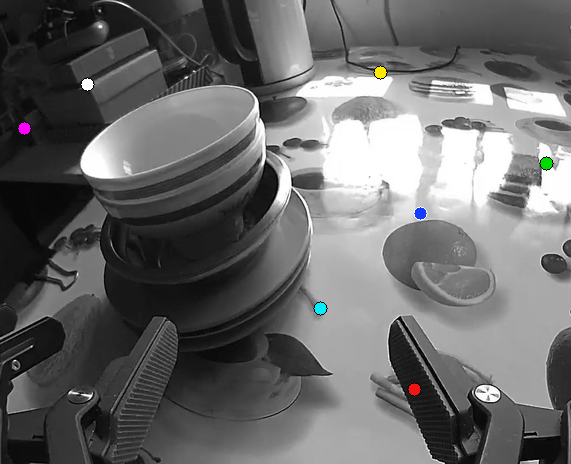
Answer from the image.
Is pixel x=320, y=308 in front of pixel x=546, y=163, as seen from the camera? yes
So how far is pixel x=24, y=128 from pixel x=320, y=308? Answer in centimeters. about 84 centimeters
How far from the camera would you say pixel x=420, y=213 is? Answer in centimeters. about 25 centimeters
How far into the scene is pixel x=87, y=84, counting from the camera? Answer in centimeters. about 47 centimeters
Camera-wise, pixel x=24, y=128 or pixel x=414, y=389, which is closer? pixel x=414, y=389
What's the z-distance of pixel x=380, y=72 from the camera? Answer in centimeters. about 49 centimeters
